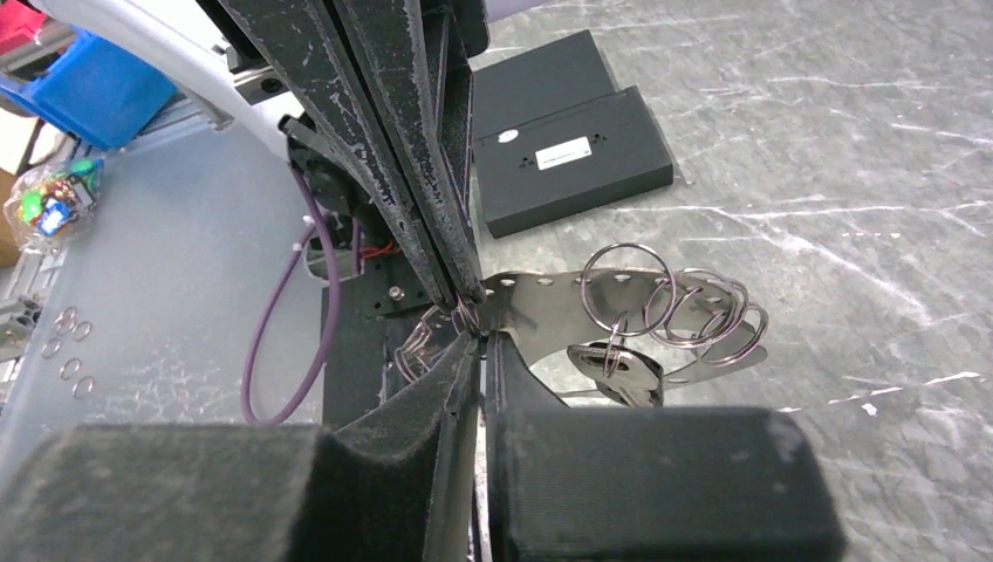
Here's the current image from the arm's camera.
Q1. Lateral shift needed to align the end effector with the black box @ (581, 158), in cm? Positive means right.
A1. +7

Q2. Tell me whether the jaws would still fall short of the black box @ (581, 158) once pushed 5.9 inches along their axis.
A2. Yes

